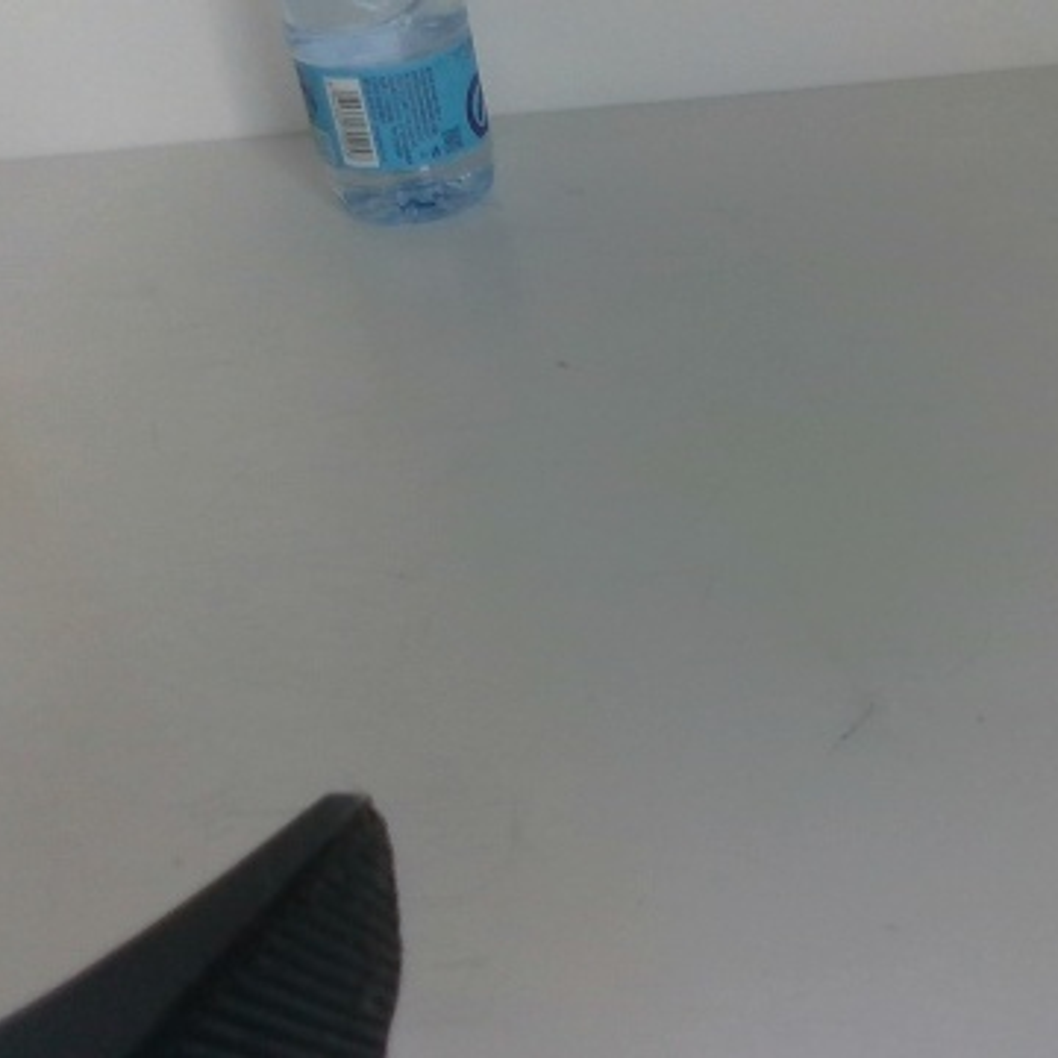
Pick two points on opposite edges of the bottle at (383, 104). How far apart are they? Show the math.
True span ≈ 6.3 cm
Edges: (312, 119), (479, 86)
Span in pixels = √((479 - 312)² + (119 - 86)²) = 170 px
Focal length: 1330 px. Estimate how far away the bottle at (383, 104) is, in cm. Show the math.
Depth = focal length · true span / span in pixels = 1330 · 6.3 / 170 = 49.3 cm
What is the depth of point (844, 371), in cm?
41.7
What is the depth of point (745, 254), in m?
0.484
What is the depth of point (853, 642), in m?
0.319
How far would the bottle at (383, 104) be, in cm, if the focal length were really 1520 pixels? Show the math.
Depth = focal length · true span / span in pixels = 1520 · 6.3 / 170 = 56.3 cm
